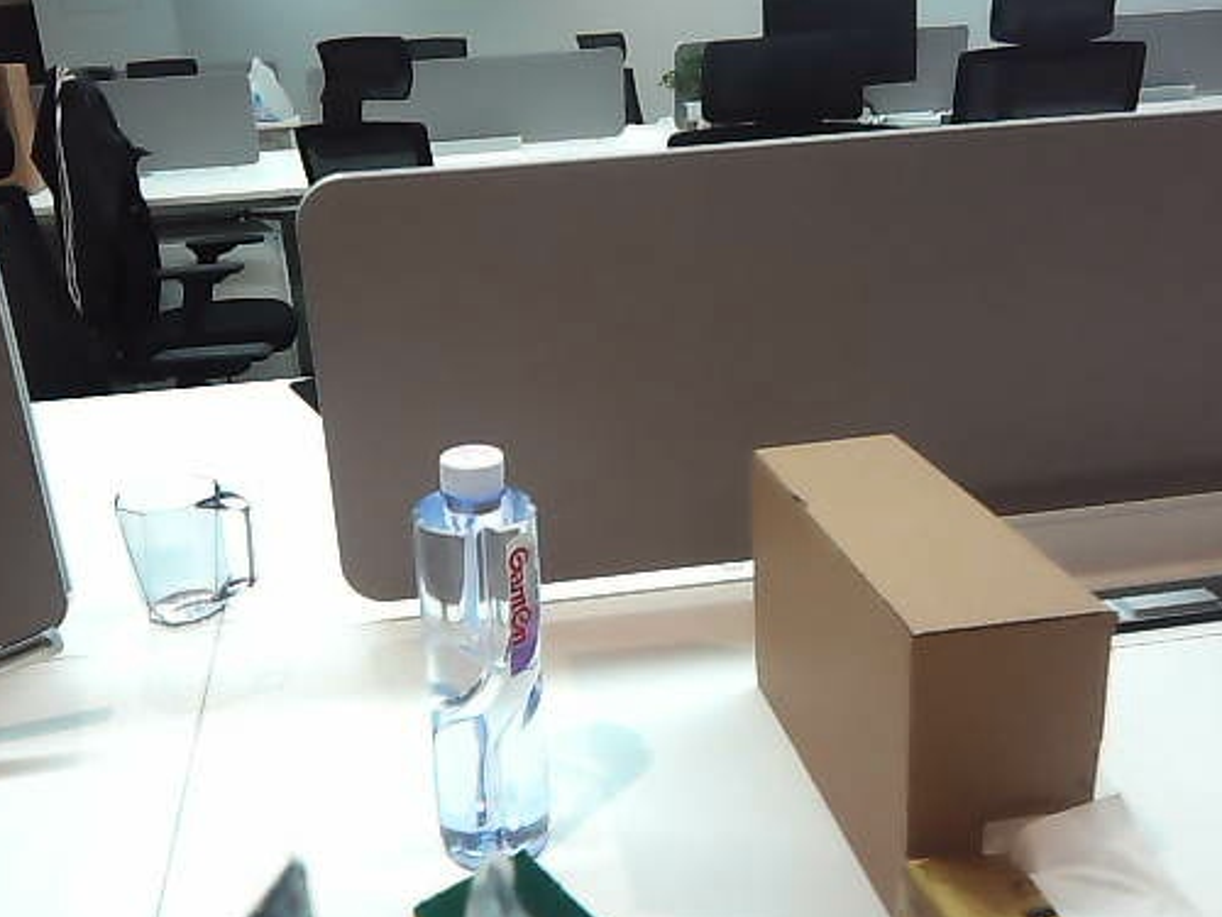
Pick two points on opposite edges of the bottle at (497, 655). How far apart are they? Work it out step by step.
True size ≈ 5.8 cm
Opposite edges: (425, 659), (537, 653)
Size in the image = √((537 - 425)² + (659 - 653)²) = 112 px
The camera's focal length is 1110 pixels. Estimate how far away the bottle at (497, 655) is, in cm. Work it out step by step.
Depth = focal length · true size / size in the image = 1110 · 5.8 / 112 = 57.5 cm
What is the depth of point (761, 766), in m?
0.676
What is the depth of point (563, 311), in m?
0.790
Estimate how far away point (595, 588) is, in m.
0.910
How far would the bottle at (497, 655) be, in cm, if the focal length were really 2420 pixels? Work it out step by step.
Depth = focal length · true size / size in the image = 2420 · 5.8 / 112 = 125.3 cm
